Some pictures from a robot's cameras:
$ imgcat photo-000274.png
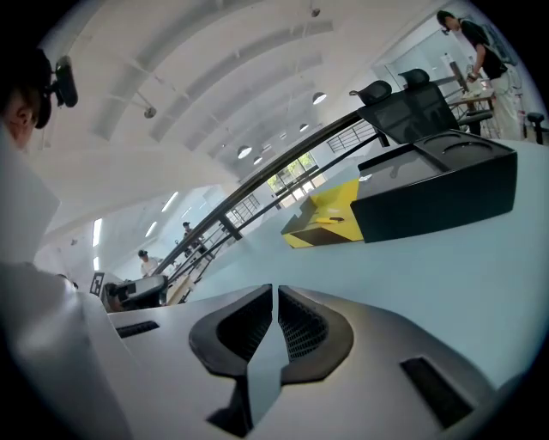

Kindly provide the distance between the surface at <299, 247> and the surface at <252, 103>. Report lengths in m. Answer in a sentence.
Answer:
I'd say 5.18 m.
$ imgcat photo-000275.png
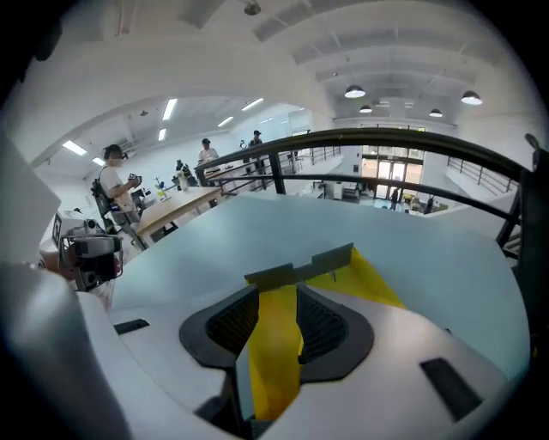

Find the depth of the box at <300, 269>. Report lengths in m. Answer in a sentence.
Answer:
That's 0.21 m.
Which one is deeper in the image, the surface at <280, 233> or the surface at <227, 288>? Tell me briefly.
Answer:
The surface at <280, 233>, I'd say.
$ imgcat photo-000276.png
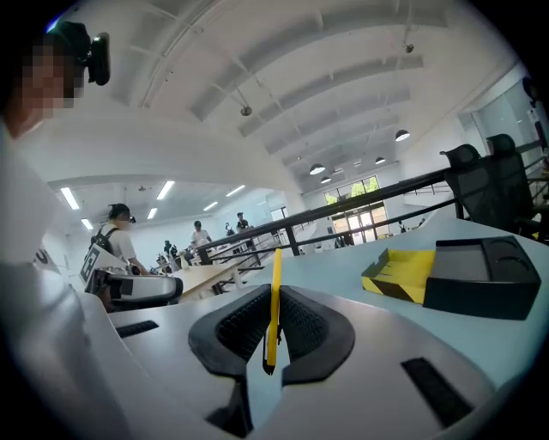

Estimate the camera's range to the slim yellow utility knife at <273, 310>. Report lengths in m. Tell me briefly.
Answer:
0.10 m.
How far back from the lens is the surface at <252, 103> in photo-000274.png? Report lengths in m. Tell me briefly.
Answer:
Looks like 3.48 m.
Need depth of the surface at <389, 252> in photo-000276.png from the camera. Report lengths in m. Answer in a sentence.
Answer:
That's 0.39 m.
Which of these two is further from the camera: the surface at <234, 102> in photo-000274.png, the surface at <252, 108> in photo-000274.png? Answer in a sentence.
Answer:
The surface at <252, 108> in photo-000274.png, it's more distant.
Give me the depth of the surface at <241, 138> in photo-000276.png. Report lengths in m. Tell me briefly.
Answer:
Around 3.55 m.
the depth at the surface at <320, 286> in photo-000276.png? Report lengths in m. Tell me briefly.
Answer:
Roughly 0.45 m.
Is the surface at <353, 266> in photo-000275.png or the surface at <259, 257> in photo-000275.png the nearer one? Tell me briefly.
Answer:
The surface at <353, 266> in photo-000275.png.
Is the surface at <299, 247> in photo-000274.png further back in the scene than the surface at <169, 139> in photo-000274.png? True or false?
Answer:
false
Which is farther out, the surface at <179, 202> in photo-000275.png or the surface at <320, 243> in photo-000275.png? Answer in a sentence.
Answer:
That's the surface at <179, 202> in photo-000275.png.
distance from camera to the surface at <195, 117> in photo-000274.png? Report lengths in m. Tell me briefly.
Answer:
Roughly 2.77 m.
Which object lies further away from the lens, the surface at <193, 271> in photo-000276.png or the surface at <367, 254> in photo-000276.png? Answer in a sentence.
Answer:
The surface at <193, 271> in photo-000276.png is further away.
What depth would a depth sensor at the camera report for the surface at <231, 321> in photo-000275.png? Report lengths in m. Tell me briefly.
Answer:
About 0.07 m from the camera.
